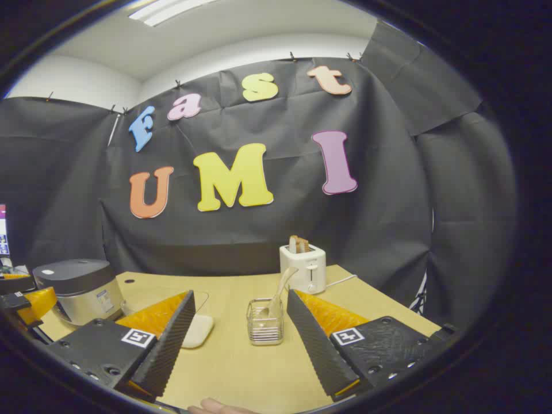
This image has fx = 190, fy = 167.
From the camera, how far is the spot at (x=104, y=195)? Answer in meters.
0.878
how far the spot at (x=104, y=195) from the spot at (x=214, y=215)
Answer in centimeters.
85.9
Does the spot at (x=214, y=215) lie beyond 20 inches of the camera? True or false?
true
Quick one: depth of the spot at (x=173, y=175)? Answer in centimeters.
85.3
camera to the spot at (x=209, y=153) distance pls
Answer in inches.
33.1
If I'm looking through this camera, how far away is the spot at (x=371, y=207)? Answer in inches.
29.6
